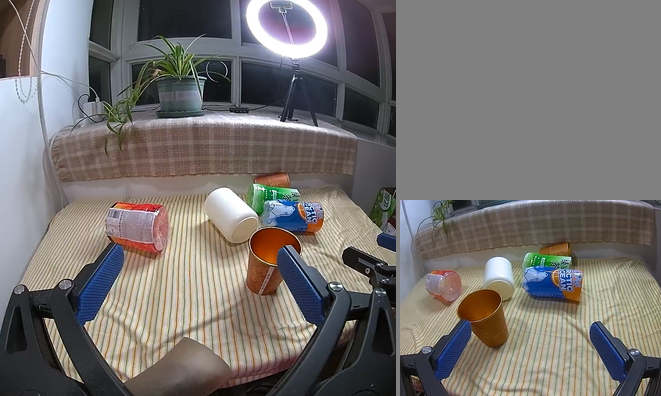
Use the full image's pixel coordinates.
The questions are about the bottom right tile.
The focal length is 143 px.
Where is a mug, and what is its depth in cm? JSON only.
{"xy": [499, 277], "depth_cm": 29.5}
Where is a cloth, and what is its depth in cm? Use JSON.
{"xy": [551, 349], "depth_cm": 21.0}
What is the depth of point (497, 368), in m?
0.190
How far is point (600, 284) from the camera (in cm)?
31.8
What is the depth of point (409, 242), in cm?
47.1
